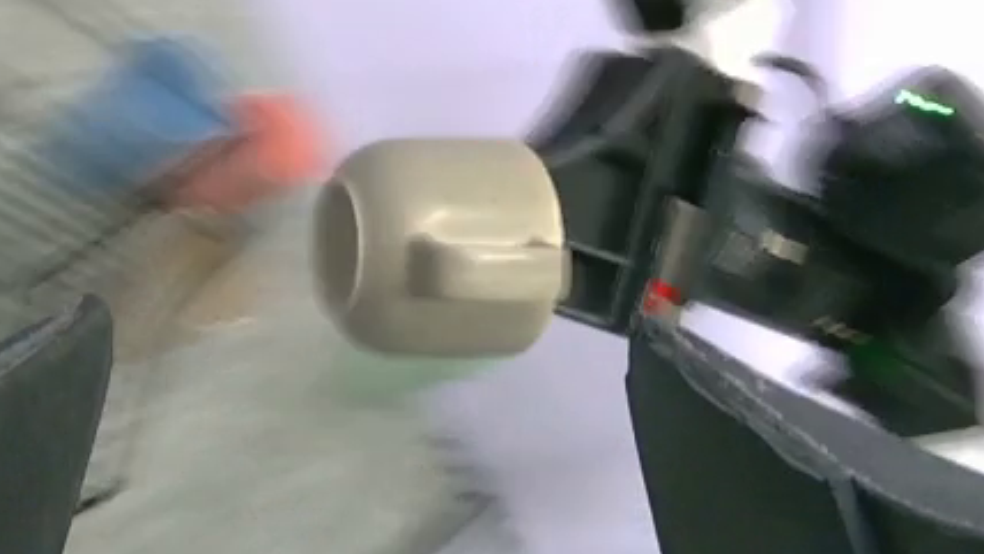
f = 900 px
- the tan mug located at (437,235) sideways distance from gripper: right by 1.4 centimeters
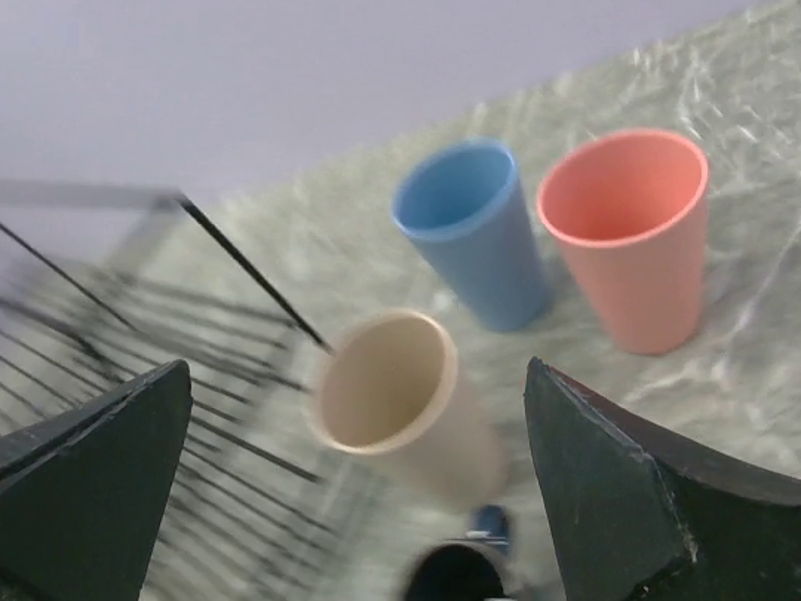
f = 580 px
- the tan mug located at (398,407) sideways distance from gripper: right by 2.0 centimeters
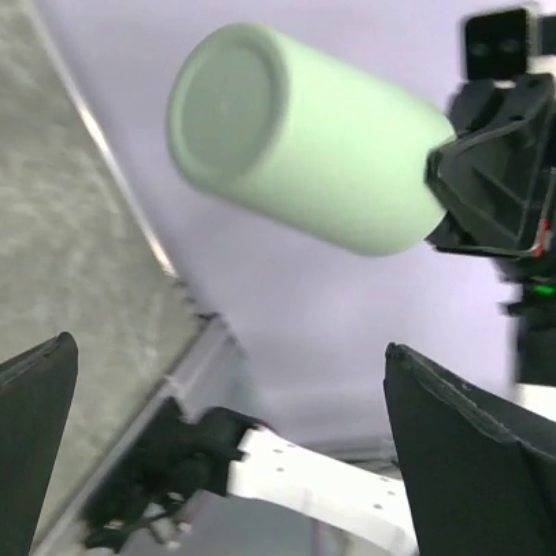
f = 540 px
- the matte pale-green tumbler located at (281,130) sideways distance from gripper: right by 1.6 centimeters
